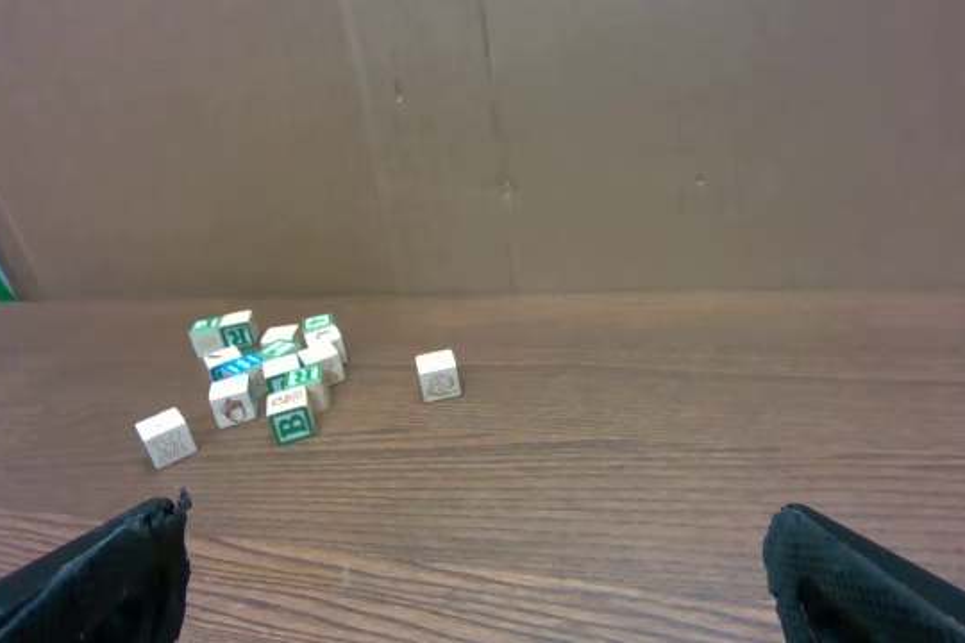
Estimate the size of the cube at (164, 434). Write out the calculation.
Actual span ≈ 3.8 cm
Edges: (156, 414), (176, 460)
Span in the image = √((176 - 156)² + (460 - 414)²) = 50 px
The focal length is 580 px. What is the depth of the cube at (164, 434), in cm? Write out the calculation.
Depth = focal length · actual span / span in the image = 580 · 3.8 / 50 = 44.1 cm
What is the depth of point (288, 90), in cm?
62.4
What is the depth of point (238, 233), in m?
0.732
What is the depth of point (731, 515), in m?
0.325
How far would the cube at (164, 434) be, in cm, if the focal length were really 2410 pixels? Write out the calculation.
Depth = focal length · actual span / span in the image = 2410 · 3.8 / 50 = 183.2 cm
